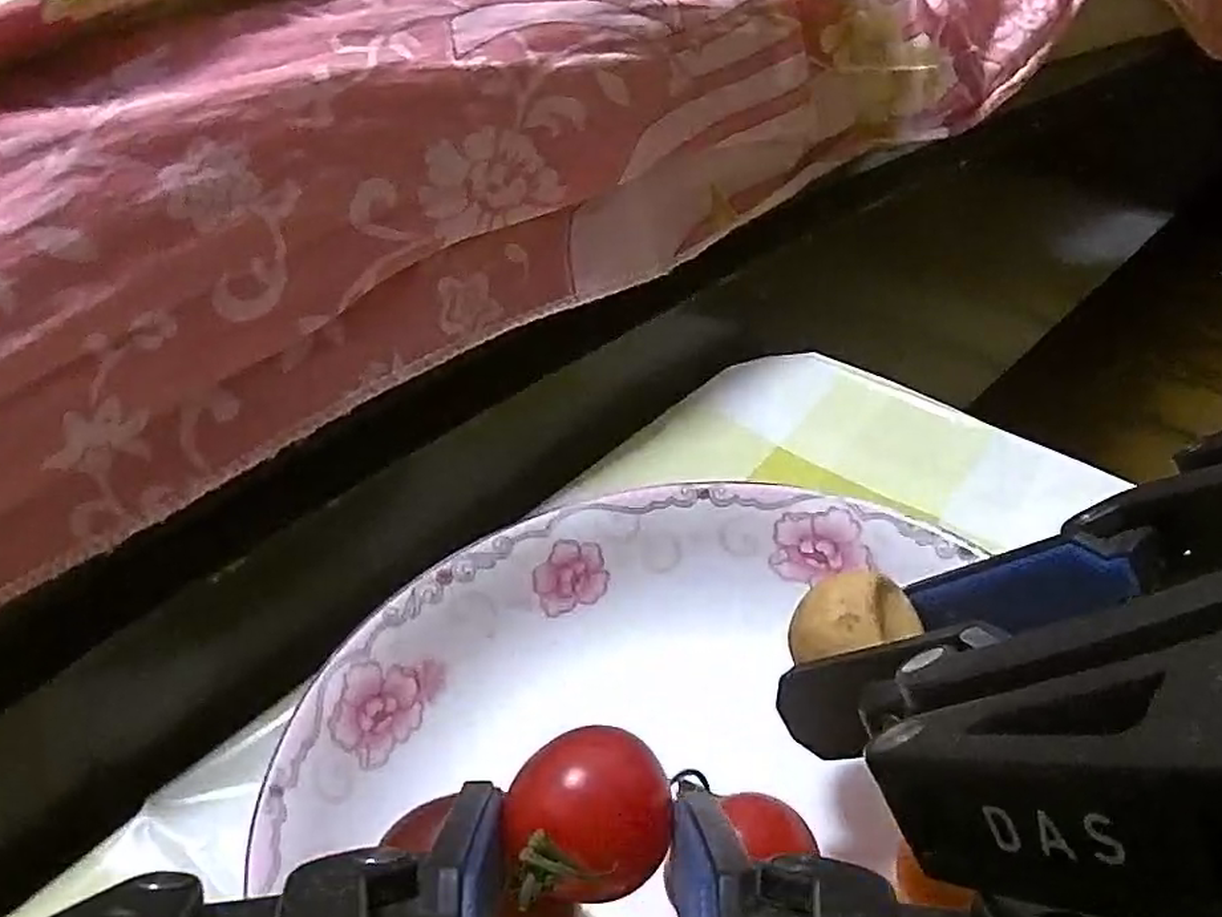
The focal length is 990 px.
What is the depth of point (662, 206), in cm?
29.6
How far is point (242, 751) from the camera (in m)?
0.237
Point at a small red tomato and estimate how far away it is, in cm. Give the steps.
Location: (583, 825)
Edges: (587, 727), (587, 901)
Span in pixels = 901 - 727 = 174 px
Actual span: about 2.7 cm
Distance = focal length * actual span / span in pixels = 990 * 2.7 / 174 = 15.4 cm
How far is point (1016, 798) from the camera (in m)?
0.090
